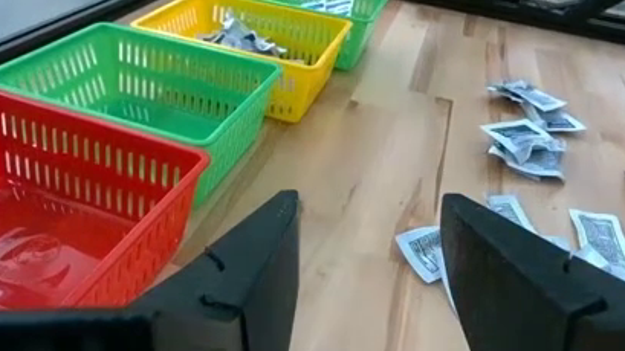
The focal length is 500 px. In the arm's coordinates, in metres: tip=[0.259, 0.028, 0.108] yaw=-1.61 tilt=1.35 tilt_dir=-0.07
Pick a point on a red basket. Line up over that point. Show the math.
Red basket: pixel (14, 203)
Where the gripper would land: below the picture
Offset right in the picture: about -0.178 m
Offset up in the picture: about 0.133 m
Picture right, in the arm's axes = (cos(yaw), sin(yaw)) = (cos(-1.61), sin(-1.61)) = (-0.039, -0.999)
Picture up, in the arm's axes = (-sin(yaw), cos(yaw)) = (0.999, -0.039)
Move = offset right * picture right + offset up * picture up = -0.178 * (-0.039, -0.999) + 0.133 * (0.999, -0.039) = (0.140, 0.173) m
Target = tip + move = (0.259, 0.028) + (0.140, 0.173) = (0.399, 0.201) m
Distance to move = sqrt(0.140^2 + 0.173^2) = 0.223 m
Lined up already (within 0.02 m)? 0.223 >= 0.02, so no
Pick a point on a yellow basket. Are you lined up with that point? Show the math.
Yellow basket: pixel (306, 31)
Where the gripper would land: below the picture
Offset right in the picture: about -0.021 m
Offset up in the picture: about 0.356 m
Picture right, in the arm's axes = (cos(yaw), sin(yaw)) = (cos(-1.61), sin(-1.61)) = (-0.039, -0.999)
Picture up, in the arm's axes = (-sin(yaw), cos(yaw)) = (0.999, -0.039)
Move = offset right * picture right + offset up * picture up = -0.021 * (-0.039, -0.999) + 0.356 * (0.999, -0.039) = (0.356, 0.007) m
Target = tip + move = (0.259, 0.028) + (0.356, 0.007) = (0.615, 0.035) m
Distance to move = sqrt(0.356^2 + 0.007^2) = 0.356 m
Lined up (within 0.02 m)? 0.356 >= 0.02, so no
